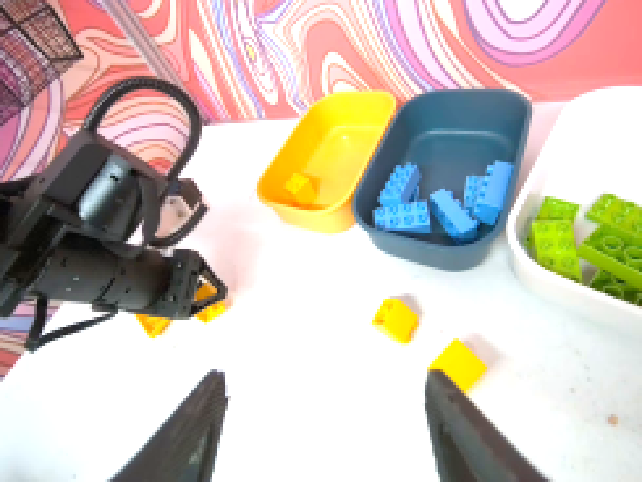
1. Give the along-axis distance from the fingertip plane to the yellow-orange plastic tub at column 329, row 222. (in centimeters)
29.0
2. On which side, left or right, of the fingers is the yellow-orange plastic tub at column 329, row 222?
right
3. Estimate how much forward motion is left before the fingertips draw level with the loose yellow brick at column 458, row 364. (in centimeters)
11.2
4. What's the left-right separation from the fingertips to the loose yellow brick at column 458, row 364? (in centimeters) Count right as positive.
12.2
